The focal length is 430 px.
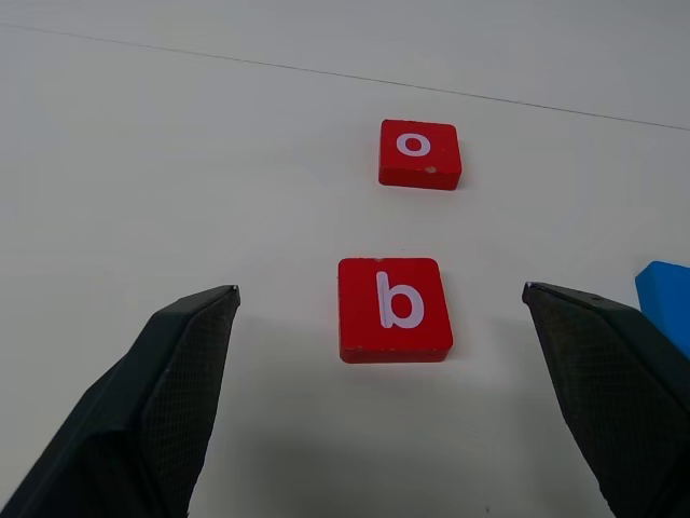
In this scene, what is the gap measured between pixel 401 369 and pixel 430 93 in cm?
14.0

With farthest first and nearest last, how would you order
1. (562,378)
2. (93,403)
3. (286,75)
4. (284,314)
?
(286,75) > (284,314) > (562,378) > (93,403)

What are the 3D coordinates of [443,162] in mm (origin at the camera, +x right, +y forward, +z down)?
(38, 155, -35)

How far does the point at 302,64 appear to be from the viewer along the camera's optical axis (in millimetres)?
213

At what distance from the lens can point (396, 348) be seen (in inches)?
4.36

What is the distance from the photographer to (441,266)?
0.14 meters

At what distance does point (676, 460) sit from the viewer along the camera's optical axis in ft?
0.19

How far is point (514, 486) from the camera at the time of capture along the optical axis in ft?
0.32

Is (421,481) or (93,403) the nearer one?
(93,403)

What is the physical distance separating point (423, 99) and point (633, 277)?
0.12 meters

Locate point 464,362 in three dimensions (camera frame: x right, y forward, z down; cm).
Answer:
(3.6, 12.1, 3.0)

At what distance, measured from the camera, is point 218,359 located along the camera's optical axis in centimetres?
8.5

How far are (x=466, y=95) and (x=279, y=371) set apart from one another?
6.29 inches

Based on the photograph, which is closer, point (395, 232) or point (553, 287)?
point (553, 287)

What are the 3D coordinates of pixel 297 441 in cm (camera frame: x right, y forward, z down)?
(-1.0, 10.1, 4.4)

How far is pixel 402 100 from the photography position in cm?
19.7

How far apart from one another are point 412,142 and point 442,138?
1.2 centimetres

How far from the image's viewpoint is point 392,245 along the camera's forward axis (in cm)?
14.5

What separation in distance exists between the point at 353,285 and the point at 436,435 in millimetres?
45

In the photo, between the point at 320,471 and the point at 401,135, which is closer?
the point at 320,471

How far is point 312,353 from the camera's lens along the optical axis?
11.9 cm

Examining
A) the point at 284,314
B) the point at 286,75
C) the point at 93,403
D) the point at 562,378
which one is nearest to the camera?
the point at 93,403

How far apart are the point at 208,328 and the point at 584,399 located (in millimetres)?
71
